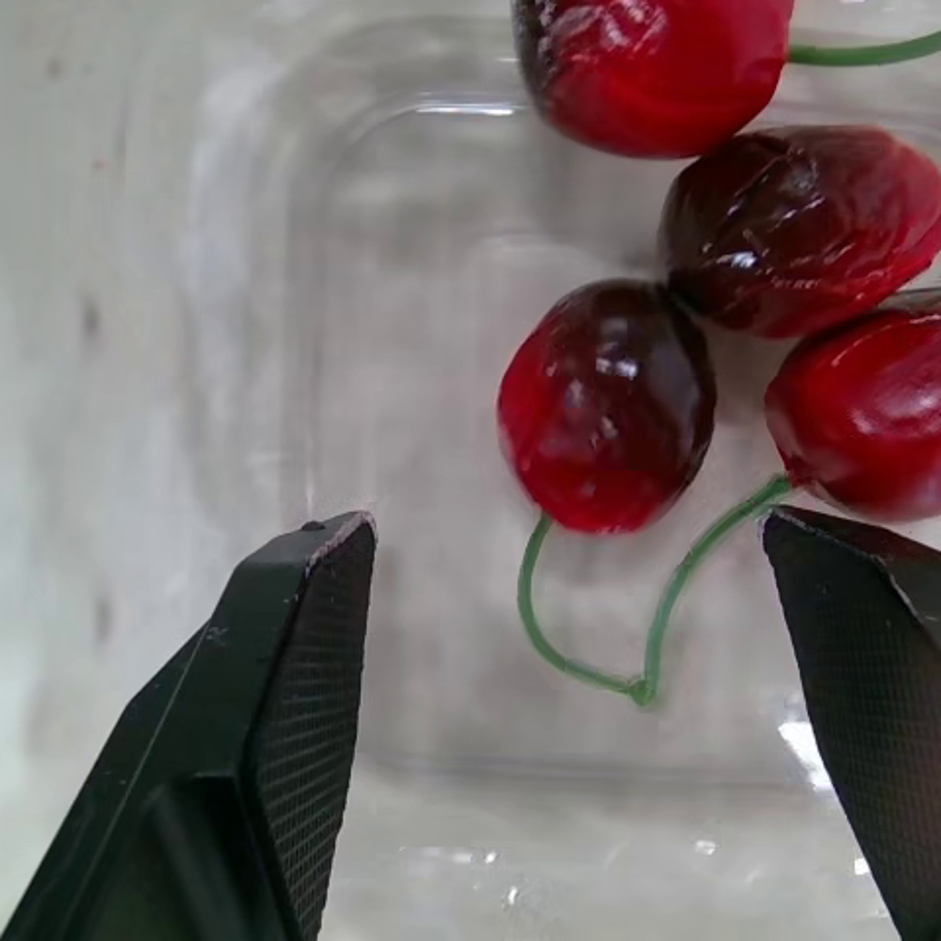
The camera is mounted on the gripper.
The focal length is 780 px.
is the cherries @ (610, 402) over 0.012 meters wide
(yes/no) yes
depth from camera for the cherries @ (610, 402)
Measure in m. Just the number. 0.091
